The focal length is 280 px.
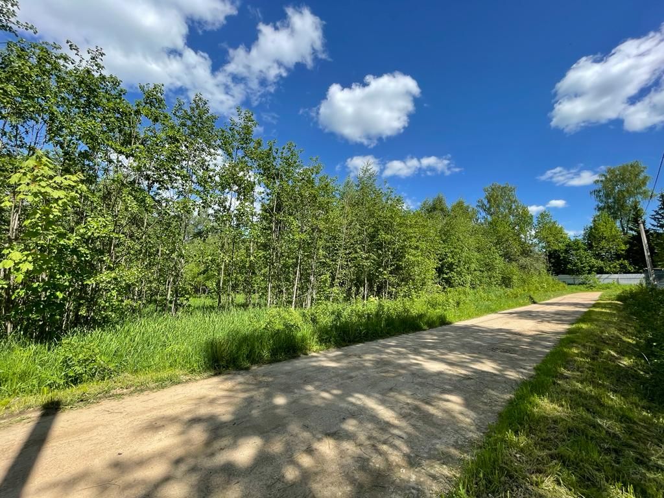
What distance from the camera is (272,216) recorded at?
36.1 ft

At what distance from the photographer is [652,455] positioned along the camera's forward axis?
2.11 meters

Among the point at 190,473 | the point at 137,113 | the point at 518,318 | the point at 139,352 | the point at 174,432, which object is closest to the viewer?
the point at 190,473

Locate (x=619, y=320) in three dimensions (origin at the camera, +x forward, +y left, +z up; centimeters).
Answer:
(834, -864, -213)

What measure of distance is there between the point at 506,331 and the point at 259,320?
21.3 ft

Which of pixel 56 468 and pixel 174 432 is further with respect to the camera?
pixel 174 432

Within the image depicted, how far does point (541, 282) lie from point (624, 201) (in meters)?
22.2

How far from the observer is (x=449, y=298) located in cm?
1197

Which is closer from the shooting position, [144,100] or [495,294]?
[144,100]

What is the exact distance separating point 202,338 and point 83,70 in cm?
591

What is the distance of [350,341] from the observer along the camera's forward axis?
244 inches

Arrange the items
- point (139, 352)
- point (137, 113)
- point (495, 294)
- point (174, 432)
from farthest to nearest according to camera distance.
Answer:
point (495, 294) → point (137, 113) → point (139, 352) → point (174, 432)

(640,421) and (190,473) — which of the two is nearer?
(190,473)

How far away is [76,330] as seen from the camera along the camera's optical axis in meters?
4.65

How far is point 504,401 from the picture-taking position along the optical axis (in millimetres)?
3125

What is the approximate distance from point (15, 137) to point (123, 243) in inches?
106

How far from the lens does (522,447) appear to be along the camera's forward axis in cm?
220

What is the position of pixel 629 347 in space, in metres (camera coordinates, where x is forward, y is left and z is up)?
(5.25, -5.62, -1.86)

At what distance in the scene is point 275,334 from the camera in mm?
5414

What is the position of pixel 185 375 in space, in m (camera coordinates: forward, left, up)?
(3.92, 2.06, -1.79)

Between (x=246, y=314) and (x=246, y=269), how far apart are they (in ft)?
16.3

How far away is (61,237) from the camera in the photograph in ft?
13.3

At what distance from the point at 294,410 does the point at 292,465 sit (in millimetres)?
863
